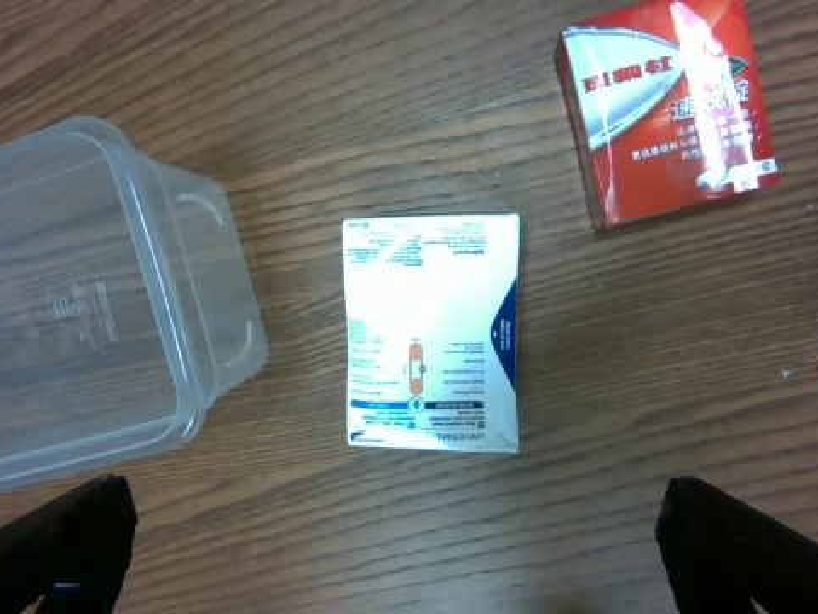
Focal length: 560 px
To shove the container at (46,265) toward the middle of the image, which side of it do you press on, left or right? Left
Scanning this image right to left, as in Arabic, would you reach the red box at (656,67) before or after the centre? Before
